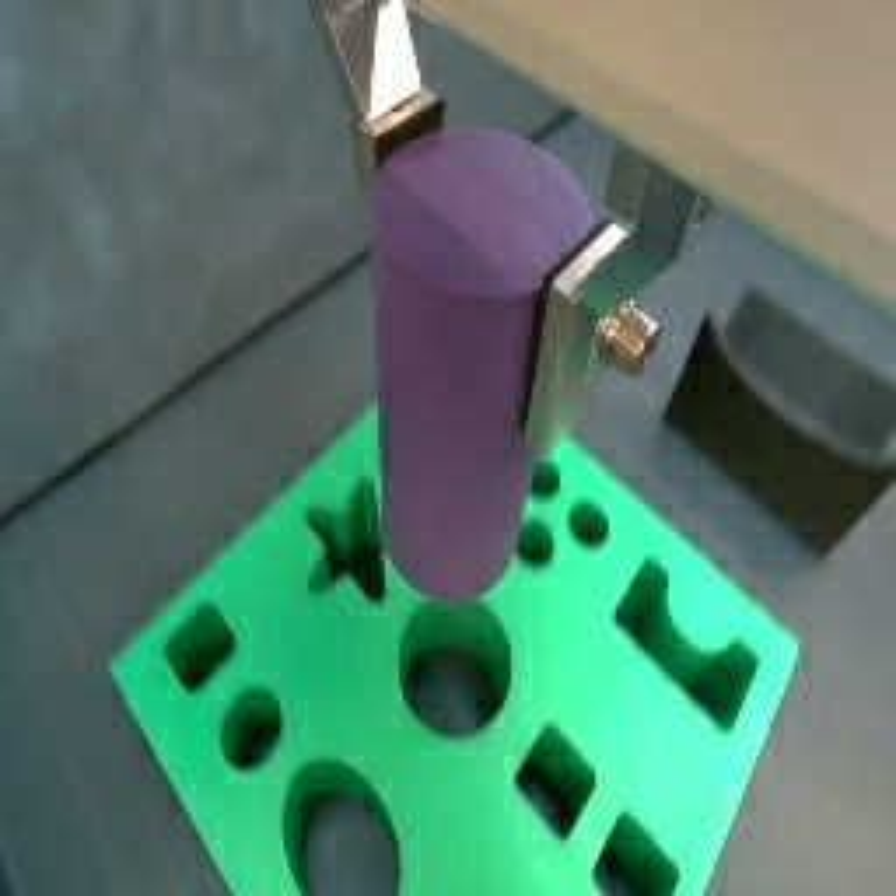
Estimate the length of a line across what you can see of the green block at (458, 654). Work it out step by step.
True span ≈ 31.3 cm
Opposite edges: (124, 654), (796, 654)
Span in pixels = 796 - 124 = 672 px
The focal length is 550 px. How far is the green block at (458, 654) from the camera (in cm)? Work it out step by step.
Distance from the camera = focal length * true span / span in pixels = 550 * 31.3 / 672 = 25.6 cm
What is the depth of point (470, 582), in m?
0.17
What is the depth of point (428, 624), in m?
0.28
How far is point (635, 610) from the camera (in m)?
0.30
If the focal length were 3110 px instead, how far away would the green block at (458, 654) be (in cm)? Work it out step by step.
Distance from the camera = focal length * true span / span in pixels = 3110 * 31.3 / 672 = 144.9 cm
